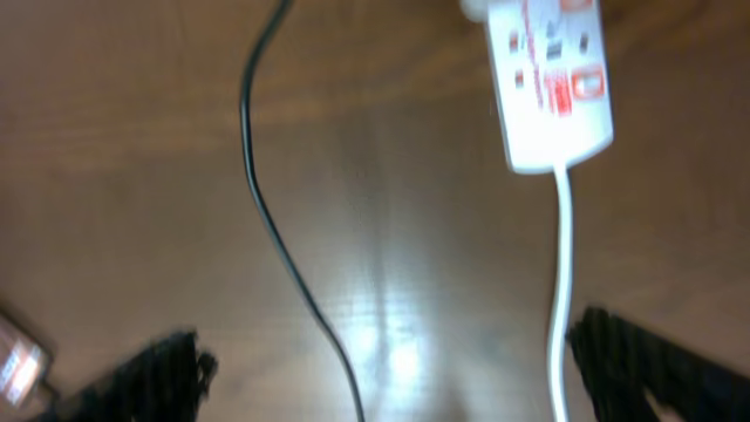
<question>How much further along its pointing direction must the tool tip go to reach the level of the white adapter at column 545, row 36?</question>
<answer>18.3 centimetres</answer>
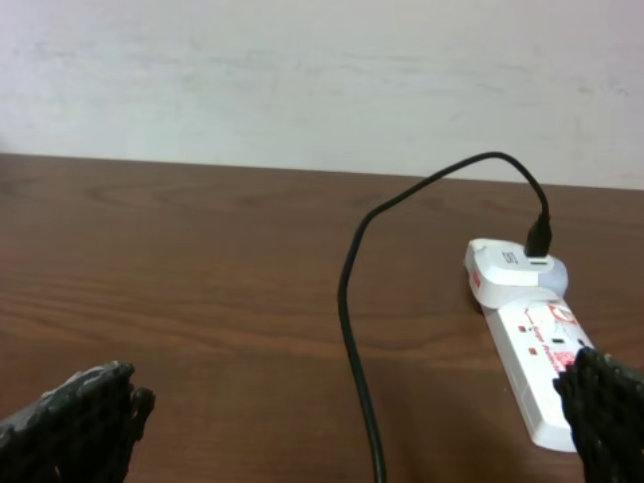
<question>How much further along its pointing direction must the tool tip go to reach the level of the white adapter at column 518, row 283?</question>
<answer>23.2 centimetres</answer>
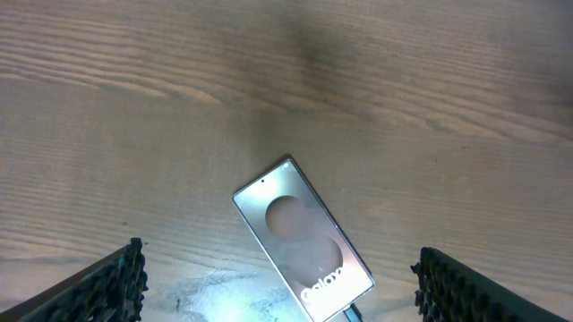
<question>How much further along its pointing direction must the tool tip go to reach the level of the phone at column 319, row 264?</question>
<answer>15.6 centimetres</answer>
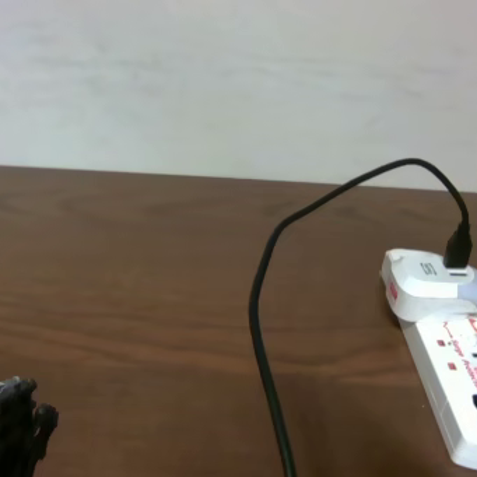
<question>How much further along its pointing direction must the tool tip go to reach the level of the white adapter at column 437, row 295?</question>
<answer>23.2 centimetres</answer>
